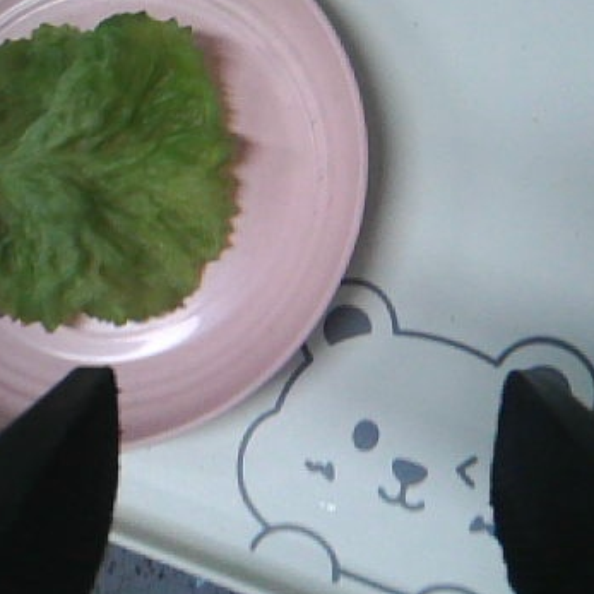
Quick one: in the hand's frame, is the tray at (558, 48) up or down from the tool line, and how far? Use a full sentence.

The gripper's vertical error to the tray at (558, 48), expressed in its own frame, is 21 millimetres up.

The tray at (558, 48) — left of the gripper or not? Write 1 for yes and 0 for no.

0

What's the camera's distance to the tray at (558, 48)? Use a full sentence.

Looking through the camera, the tray at (558, 48) is about 292 millimetres away.

